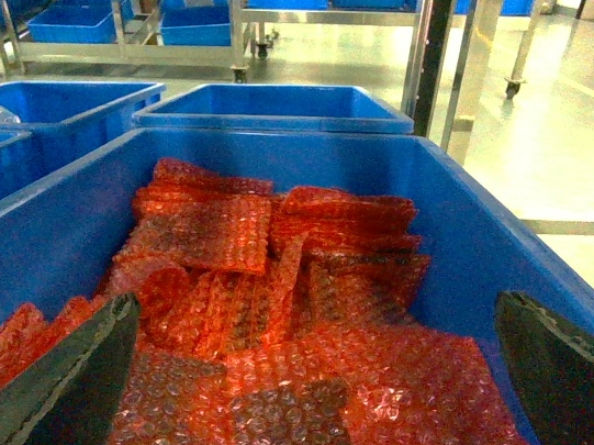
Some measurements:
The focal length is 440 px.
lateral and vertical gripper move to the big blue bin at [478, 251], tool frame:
132 millimetres right; 109 millimetres down
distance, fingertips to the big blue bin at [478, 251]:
249 millimetres
